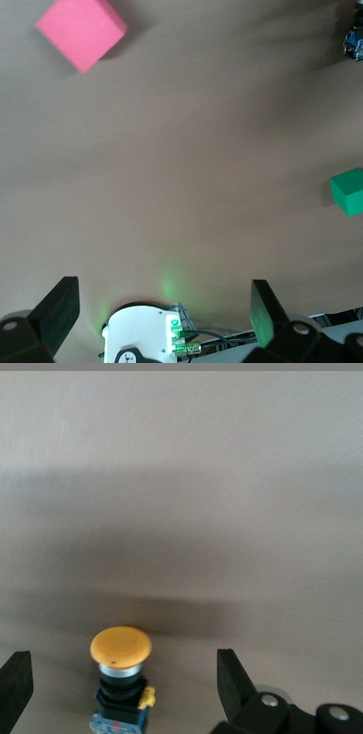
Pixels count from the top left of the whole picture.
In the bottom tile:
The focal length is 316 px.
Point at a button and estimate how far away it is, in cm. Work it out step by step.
Position in the image: (120, 647)
Edges: (90, 648), (151, 648)
Size in the image = 151 − 90 = 61 px
Real size ≈ 4.0 cm
Depth = focal length × real size ÷ size in the image = 316 × 4.0 ÷ 61 = 20.7 cm
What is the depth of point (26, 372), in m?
0.200
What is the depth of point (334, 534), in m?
0.180
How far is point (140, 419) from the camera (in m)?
0.191
